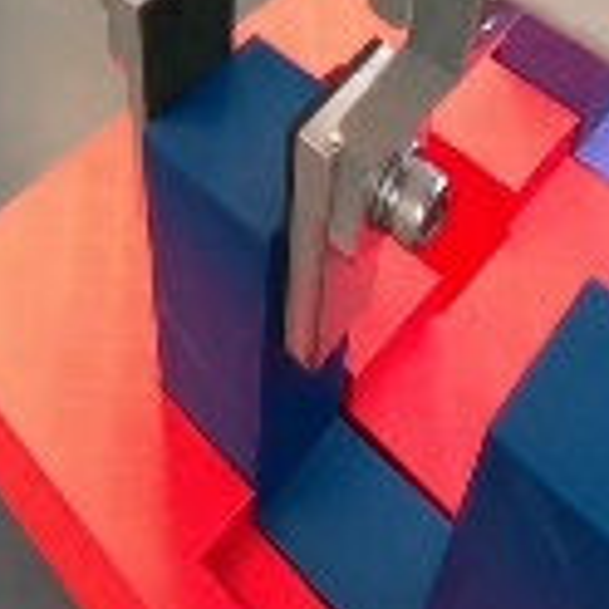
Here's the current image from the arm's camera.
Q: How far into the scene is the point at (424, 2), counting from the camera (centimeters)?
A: 11.5
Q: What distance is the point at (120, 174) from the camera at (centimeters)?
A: 21.0
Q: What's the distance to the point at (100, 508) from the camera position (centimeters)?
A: 15.7
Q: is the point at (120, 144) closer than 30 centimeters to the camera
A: yes
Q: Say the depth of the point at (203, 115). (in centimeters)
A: 14.2
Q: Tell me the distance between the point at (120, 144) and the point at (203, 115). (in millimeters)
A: 82
